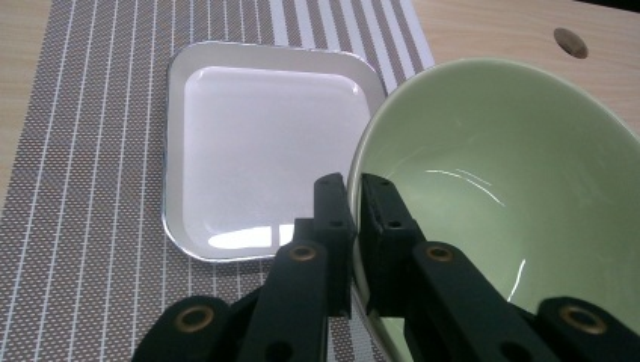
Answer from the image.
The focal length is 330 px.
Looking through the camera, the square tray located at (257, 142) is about 218 mm away.
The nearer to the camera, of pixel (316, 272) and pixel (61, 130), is pixel (316, 272).
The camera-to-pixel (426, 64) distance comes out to 302 mm.
